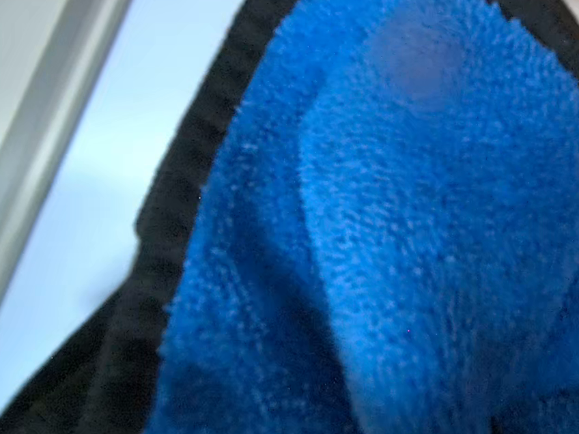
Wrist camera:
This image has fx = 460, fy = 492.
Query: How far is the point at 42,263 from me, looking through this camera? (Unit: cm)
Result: 13.4 centimetres
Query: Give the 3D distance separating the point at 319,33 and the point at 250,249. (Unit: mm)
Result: 42 millimetres
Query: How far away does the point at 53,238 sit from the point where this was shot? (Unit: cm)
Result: 13.4 centimetres
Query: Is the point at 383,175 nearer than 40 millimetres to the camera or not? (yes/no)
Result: No
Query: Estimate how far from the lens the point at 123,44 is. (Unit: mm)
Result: 136 millimetres
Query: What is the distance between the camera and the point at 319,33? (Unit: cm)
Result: 9.2 centimetres
